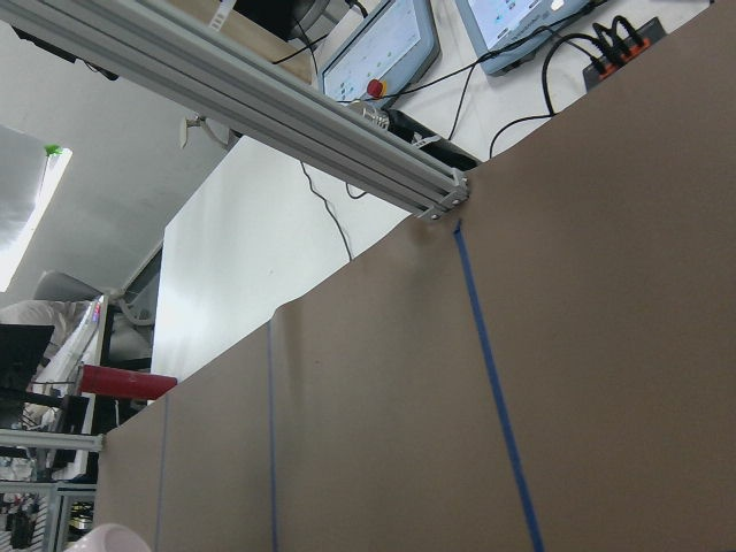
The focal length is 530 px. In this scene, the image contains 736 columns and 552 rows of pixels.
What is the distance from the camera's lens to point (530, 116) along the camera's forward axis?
69.2 centimetres

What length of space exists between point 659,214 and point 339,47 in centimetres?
81.8

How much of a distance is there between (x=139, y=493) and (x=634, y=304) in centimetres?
104.8

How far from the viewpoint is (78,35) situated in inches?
14.77

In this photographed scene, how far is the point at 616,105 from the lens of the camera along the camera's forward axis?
485 mm

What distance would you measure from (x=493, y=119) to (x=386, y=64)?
281 millimetres

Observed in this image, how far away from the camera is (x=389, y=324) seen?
642 mm

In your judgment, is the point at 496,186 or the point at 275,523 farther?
the point at 275,523

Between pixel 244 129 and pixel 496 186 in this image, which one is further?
pixel 496 186

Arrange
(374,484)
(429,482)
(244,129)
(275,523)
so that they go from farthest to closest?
1. (275,523)
2. (374,484)
3. (429,482)
4. (244,129)

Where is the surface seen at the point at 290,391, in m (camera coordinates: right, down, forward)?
(-0.114, 0.169, 0.768)

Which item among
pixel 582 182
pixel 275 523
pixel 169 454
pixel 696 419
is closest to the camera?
pixel 696 419

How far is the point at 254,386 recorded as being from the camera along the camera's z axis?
84.8cm

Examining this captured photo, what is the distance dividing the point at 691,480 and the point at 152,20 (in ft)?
1.621

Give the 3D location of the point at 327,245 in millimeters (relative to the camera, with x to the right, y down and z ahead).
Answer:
(-78, -53, 984)

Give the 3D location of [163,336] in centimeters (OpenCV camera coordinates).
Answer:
(-58.0, 17.5, 150.1)

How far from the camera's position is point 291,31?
1481 millimetres

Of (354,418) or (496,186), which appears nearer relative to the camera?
(496,186)

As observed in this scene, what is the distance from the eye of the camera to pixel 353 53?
1.031m

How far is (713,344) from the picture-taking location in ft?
1.239

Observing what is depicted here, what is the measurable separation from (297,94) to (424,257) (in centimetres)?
25.5

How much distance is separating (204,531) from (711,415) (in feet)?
2.528

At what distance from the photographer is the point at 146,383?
1.283 metres
